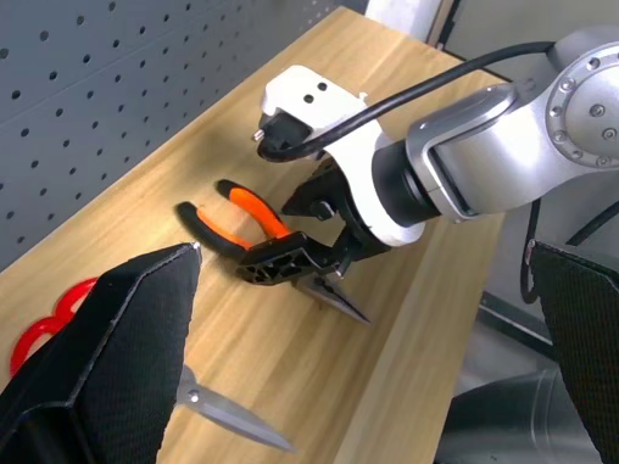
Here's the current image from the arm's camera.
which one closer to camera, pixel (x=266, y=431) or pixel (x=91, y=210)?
Pixel (x=266, y=431).
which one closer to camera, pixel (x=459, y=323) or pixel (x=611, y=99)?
Pixel (x=611, y=99).
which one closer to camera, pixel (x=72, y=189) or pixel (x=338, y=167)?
Pixel (x=338, y=167).
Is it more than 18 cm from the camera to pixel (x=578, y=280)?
No.
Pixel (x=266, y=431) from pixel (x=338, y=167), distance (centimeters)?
16.0 cm.
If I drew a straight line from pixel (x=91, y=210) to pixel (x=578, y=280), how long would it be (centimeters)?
33.8 cm.
